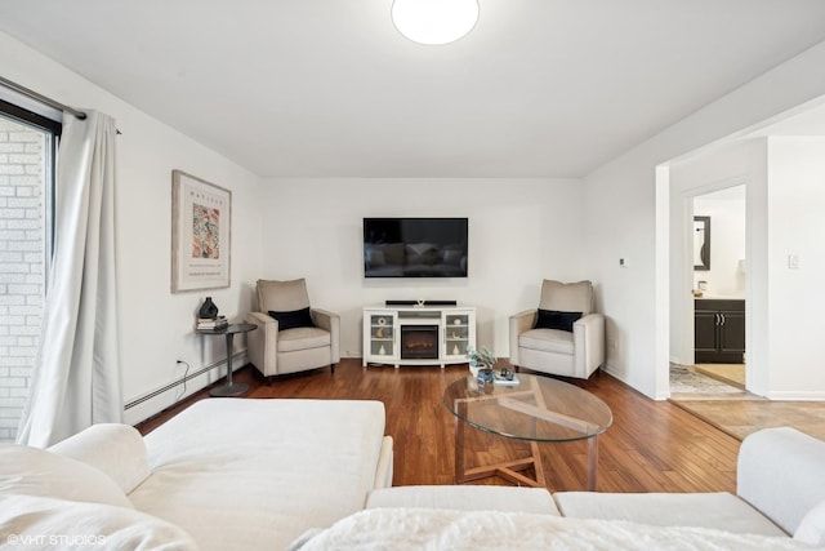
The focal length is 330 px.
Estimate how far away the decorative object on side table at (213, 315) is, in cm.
297.3
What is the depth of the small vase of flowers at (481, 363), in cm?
219.9
